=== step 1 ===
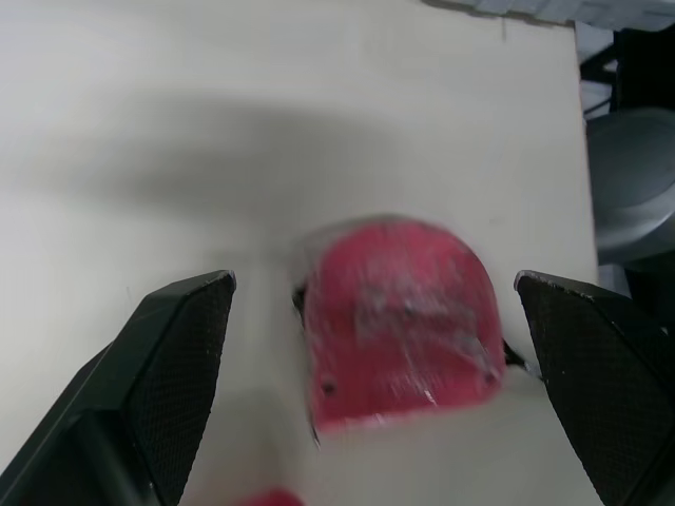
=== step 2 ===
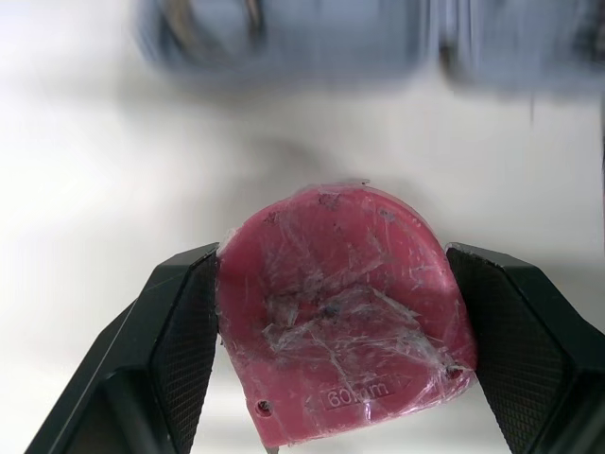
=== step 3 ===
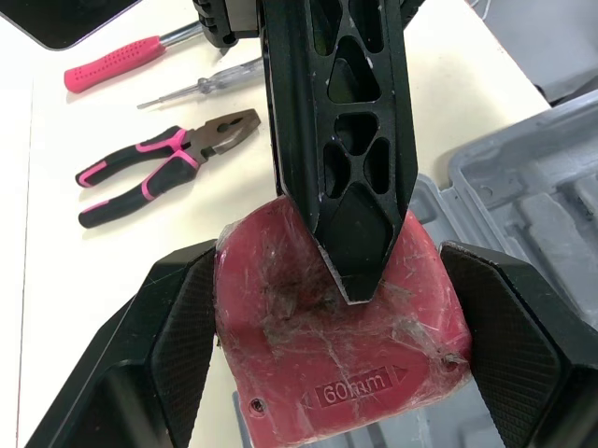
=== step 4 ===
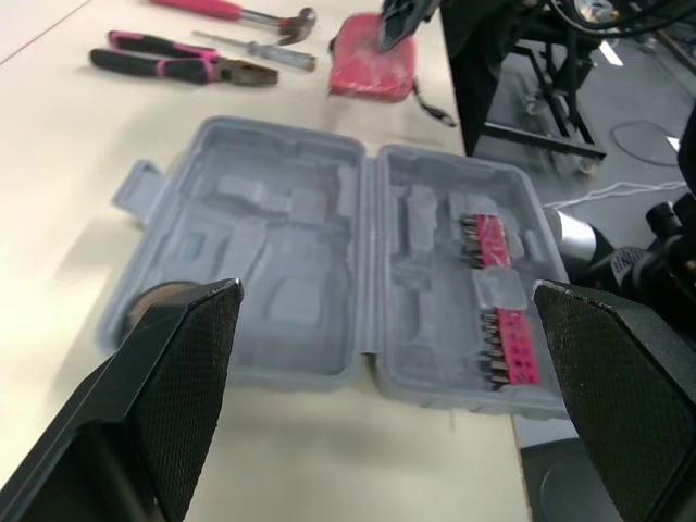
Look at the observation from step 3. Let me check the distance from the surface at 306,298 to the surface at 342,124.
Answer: Close to 3.9cm.
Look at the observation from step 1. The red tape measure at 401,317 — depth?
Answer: It's about 10.0cm away.
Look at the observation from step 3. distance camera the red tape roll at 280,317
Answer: The red tape roll at 280,317 sits about 8.5cm away.
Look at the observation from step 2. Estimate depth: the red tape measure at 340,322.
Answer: Maybe 8.5cm.
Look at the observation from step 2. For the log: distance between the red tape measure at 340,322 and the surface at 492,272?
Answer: They're about 3.5cm apart.
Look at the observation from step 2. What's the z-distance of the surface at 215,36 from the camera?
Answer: Around 15.2cm.
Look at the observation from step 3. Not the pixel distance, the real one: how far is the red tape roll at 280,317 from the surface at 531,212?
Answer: It comes to 16.7cm.
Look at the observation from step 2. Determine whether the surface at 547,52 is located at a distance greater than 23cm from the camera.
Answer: no
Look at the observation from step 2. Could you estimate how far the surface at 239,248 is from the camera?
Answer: Around 9.0cm.
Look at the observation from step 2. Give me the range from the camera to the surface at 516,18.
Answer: That's 15.8cm.
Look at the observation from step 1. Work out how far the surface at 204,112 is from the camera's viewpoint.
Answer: Depth: 13.7cm.
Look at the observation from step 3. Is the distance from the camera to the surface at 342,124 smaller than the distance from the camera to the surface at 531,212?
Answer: yes
